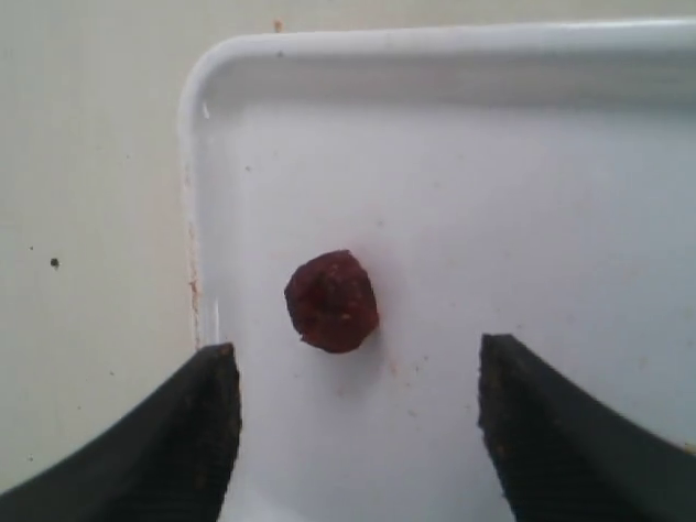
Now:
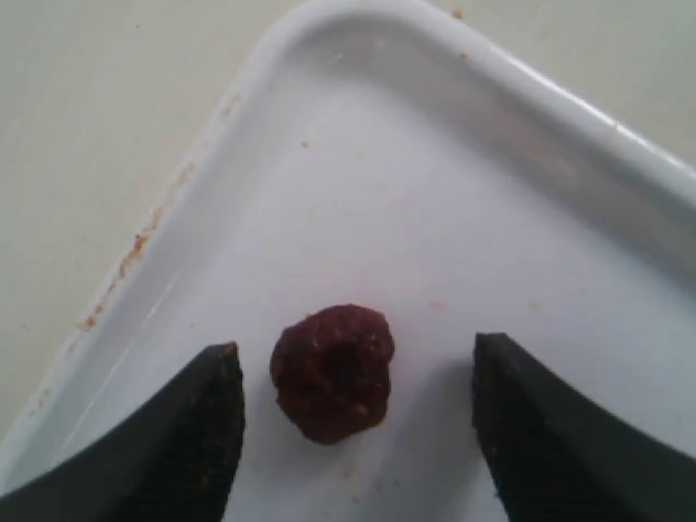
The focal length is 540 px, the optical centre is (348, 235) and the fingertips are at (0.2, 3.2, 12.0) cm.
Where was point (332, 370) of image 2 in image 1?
[318, 303]
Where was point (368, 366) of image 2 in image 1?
[334, 288]
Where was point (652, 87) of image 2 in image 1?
out of view
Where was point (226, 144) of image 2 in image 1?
[200, 199]
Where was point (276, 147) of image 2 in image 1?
[232, 181]
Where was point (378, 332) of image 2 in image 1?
[339, 262]
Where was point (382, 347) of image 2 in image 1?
[347, 270]
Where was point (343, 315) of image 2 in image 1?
[310, 265]
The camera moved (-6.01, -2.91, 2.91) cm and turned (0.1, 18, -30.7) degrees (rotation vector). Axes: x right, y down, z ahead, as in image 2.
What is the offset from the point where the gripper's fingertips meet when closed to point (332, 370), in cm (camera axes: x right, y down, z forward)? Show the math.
In image 1: (318, 303)
Lens distortion: small
Corrected for the turn = (318, 303) rotated by (-0.1, -18, 30.7) degrees = (113, 235)
Parallax in x = 113 - 332 = -219 px
Pixels from centre = 113 - 348 = -235 px
Depth = (focal length * move right - pixels from centre * move ahead) / parallax = (540 * (-6.01) - (-235) * 2.91) / (-219) = (-3245.4 - (-683.85)) / (-219) = -2561.55 / (-219) = 11.7 cm
Right of the camera = (x - centre x) * depth / focal length = (332 - 348) * 11.7 / 540 = -0.3 cm
Down from the camera = (y - centre y) * depth / focal length = (370 - 235) * 11.7 / 540 = 2.9 cm
From the fingertips = (right, down, depth) - fingertips = (-0.3, 2.9, 11.7) - (0.2, 3.2, 12.0) = (-0.5, -0.3, -0.3) cm
If I closed now, would that point be between the fingertips? yes
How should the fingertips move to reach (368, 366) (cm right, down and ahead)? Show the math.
In image 1: (334, 288)
Lens distortion: small
Corrected for the turn = (334, 288) rotated by (-0.1, -18, 30.7) degrees = (137, 230)
Parallax in x = 137 - 368 = -231 px
Pixels from centre = 137 - 348 = -211 px
Depth = (focal length * move right - pixels from centre * move ahead) / parallax = (540 * (-6.01) - (-211) * 2.91) / (-231) = (-3245.4 - (-614.01)) / (-231) = -2631.39 / (-231) = 11.4 cm
Right of the camera = (x - centre x) * depth / focal length = (368 - 348) * 11.4 / 540 = 0.4 cm
Down from the camera = (y - centre y) * depth / focal length = (366 - 235) * 11.4 / 540 = 2.8 cm
From the fingertips = (right, down, depth) - fingertips = (0.4, 2.8, 11.4) - (0.2, 3.2, 12.0) = (0.2, -0.4, -0.6) cm
If I closed now, would that point be between the fingertips? yes
